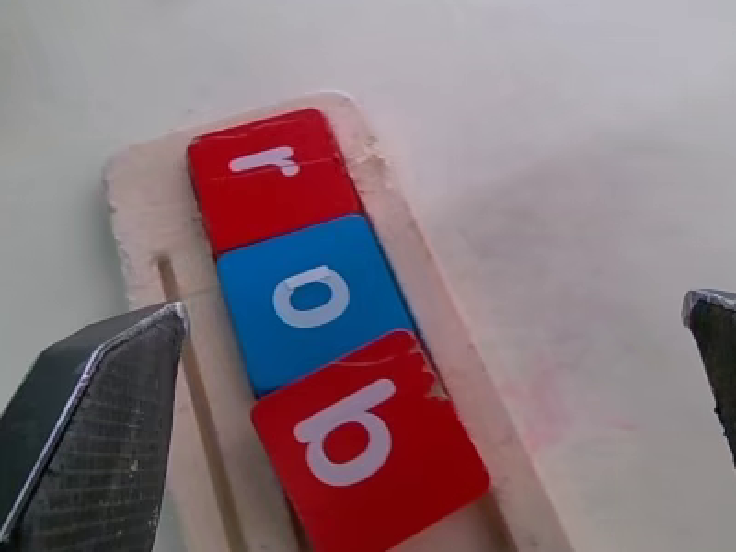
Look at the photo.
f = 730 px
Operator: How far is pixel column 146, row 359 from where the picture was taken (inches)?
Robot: 3.4 in.
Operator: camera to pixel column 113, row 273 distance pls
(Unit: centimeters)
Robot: 15.5 cm.
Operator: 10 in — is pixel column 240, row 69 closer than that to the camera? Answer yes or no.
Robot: Yes.
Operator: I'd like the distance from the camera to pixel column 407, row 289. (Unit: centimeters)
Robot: 14.3 cm.
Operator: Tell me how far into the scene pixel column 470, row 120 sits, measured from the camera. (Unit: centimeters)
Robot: 17.3 cm.
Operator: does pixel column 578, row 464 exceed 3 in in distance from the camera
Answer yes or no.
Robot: Yes.
